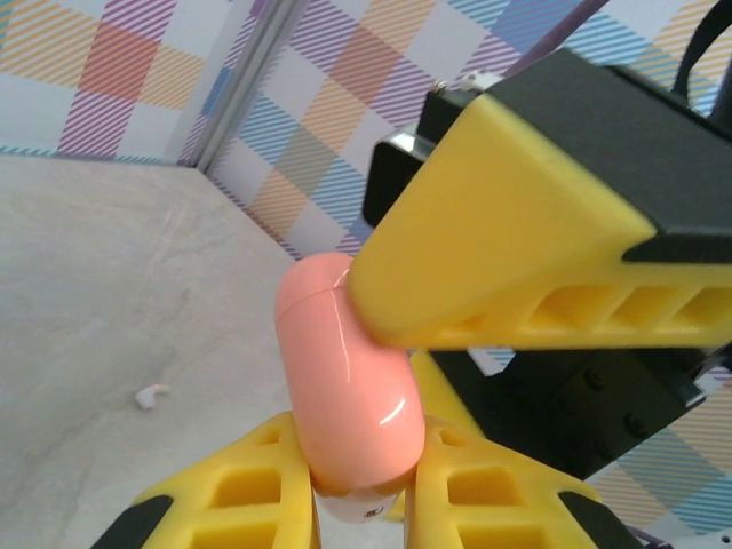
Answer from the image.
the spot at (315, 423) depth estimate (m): 0.067
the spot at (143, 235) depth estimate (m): 0.532
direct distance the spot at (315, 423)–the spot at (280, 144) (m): 0.749
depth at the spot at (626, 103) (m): 0.070
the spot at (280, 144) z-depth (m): 0.764
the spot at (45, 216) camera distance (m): 0.457
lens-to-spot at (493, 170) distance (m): 0.061
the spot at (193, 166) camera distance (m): 0.802
